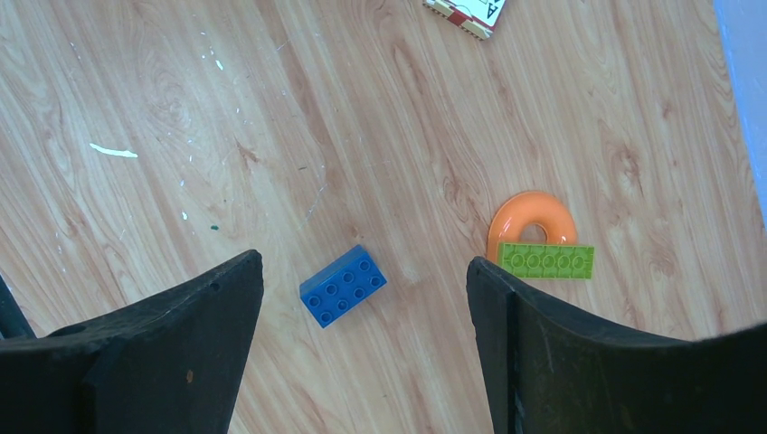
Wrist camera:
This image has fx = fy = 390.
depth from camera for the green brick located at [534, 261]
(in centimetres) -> Approx. 35.5 centimeters
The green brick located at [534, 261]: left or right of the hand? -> Right
